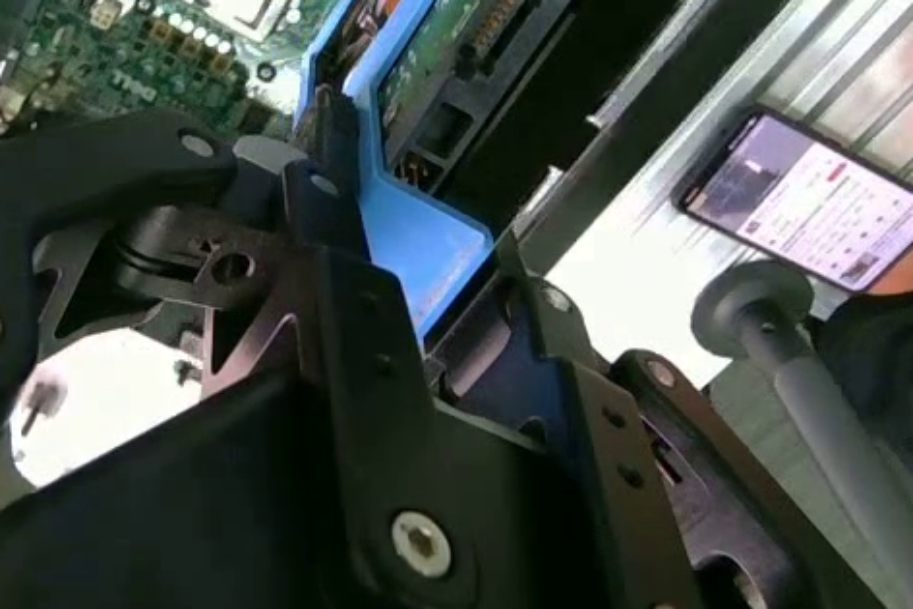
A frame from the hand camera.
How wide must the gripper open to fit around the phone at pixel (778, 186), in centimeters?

8.0 cm.

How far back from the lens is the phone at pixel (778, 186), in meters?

0.469 m.

